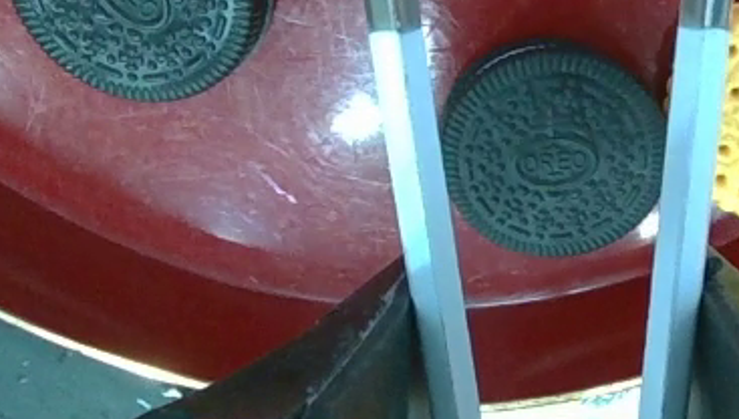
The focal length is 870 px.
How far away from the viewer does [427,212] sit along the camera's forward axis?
0.116 m

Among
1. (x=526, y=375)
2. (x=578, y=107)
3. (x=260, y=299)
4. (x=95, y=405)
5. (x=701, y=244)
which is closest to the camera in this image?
(x=701, y=244)

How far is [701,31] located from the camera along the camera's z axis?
0.330 feet

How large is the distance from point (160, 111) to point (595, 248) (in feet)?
0.312

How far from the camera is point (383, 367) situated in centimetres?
10.2

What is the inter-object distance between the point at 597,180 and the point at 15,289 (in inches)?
4.75

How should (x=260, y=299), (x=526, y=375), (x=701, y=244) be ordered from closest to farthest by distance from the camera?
(x=701, y=244)
(x=526, y=375)
(x=260, y=299)

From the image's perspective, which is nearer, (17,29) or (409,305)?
(409,305)

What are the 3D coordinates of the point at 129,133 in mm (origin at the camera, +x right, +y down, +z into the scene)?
(-49, -16, 199)

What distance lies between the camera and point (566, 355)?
18.5 cm

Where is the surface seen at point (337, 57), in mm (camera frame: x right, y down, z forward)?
(-6, -31, 181)

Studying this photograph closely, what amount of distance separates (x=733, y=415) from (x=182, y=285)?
0.139 meters

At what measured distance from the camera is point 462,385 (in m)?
0.124

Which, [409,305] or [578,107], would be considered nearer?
[409,305]

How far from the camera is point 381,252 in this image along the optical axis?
0.201 meters

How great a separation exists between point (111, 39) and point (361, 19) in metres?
0.046

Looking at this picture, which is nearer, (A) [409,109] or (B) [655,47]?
(A) [409,109]

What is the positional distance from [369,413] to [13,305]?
0.403 feet

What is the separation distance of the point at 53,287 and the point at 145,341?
0.022 meters

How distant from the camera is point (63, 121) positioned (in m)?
0.201

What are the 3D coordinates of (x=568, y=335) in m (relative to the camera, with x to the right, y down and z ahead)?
(0.044, 0.028, 0.188)

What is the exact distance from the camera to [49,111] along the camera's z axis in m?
0.200

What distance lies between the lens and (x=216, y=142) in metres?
0.196
